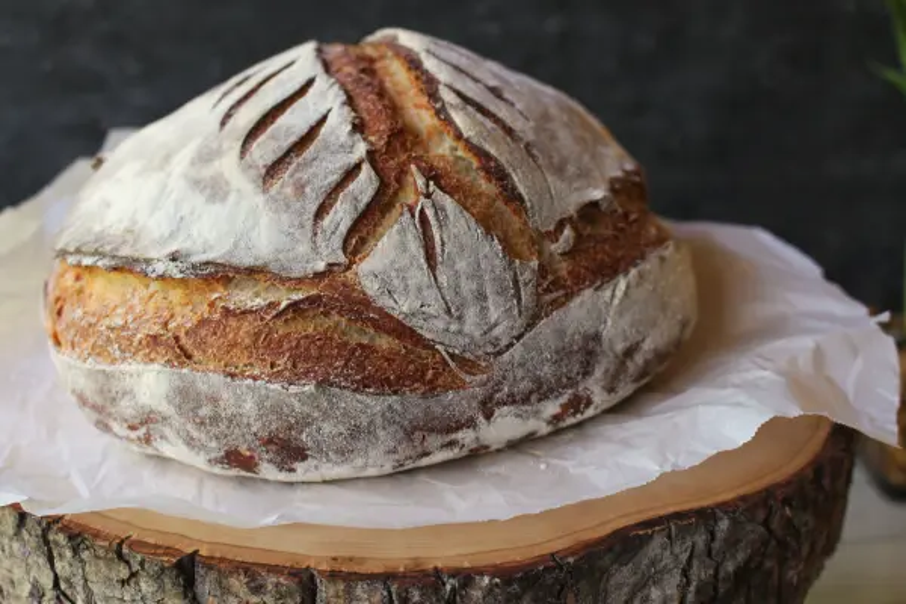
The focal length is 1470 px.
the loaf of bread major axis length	23.5 cm.
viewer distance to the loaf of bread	53.2 cm.
